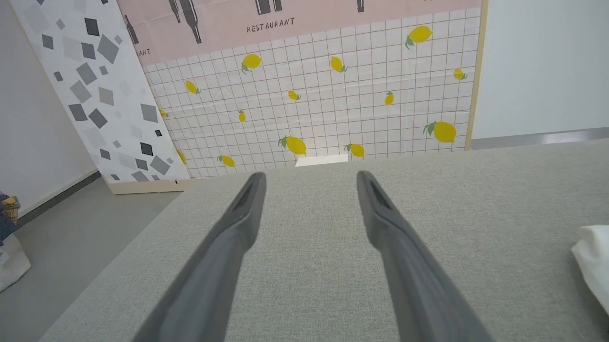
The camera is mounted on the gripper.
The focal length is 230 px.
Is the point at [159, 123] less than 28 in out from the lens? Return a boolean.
False
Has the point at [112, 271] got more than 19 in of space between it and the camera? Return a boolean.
False
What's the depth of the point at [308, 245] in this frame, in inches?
11.4 in
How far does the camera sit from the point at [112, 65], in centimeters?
97.3 cm
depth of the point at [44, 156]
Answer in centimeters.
137.9 cm
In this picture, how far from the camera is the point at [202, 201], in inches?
17.7 in
